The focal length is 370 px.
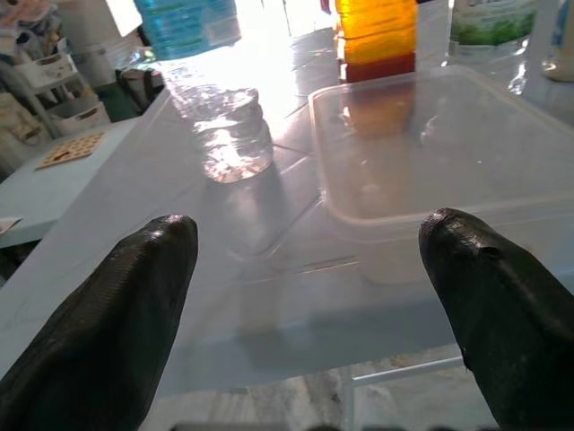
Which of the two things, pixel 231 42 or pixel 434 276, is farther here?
pixel 231 42

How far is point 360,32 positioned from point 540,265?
243 millimetres

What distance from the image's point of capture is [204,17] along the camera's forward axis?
0.720 ft

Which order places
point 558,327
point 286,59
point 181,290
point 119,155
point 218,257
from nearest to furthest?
1. point 558,327
2. point 181,290
3. point 218,257
4. point 119,155
5. point 286,59

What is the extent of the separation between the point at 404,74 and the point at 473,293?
24.0cm

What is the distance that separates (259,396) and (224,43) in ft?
2.91

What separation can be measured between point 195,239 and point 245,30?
0.624ft

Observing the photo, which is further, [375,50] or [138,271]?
[375,50]

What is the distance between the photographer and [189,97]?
0.24 meters

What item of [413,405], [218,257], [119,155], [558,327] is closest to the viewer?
[558,327]

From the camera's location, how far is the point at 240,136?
10.60 inches

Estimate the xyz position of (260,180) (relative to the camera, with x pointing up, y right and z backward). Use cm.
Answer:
(2.7, -2.2, -28.4)

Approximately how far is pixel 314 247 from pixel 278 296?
0.123ft

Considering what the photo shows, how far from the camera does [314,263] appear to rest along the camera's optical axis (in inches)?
7.70

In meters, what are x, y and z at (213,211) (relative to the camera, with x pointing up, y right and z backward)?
(0.003, -0.054, -0.261)

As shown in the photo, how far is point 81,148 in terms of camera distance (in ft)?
4.30

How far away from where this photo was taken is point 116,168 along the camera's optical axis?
370mm

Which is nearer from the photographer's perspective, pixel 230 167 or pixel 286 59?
pixel 230 167

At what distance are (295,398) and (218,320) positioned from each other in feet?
2.69

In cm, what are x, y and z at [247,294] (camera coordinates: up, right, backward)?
(-4.1, -2.1, -18.9)

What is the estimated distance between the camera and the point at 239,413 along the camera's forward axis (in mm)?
896

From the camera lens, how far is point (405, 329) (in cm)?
16.9

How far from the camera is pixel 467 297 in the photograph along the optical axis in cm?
7.7
